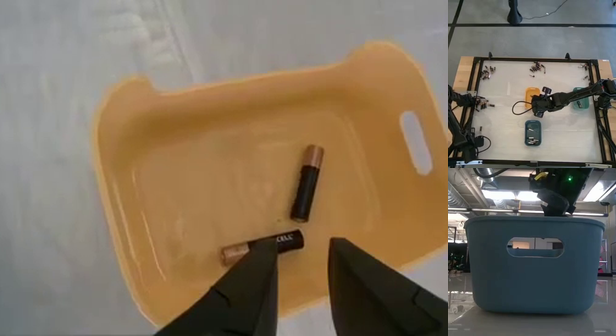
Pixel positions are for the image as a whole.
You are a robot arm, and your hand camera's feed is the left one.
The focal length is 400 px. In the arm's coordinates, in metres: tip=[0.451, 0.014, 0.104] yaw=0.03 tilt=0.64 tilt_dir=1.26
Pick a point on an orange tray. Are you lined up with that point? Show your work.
Orange tray: at (147, 134)
Going straight down, the gripper lands at: (238, 276)
Gap right in the picture ≈ -0.049 m
Gap up in the picture ≈ 0.065 m
Picture right, in the arm's axes = (cos(yaw), sin(yaw)) = (cos(0.03), sin(0.03)) = (1.000, 0.030)
Picture up, in the arm's axes = (-sin(yaw), cos(yaw)) = (-0.030, 1.000)
Move = gap right * picture right + gap up * picture up = -0.049 * (1.000, 0.030) + 0.065 * (-0.030, 1.000) = (-0.051, 0.064) m
Target = tip + move = (0.451, 0.014) + (-0.051, 0.064) = (0.400, 0.078) m
Length of the move = sqrt((-0.051)^2 + 0.064^2) = 0.082 m
Lined up (within 0.02 m)? 0.082 >= 0.02, so no
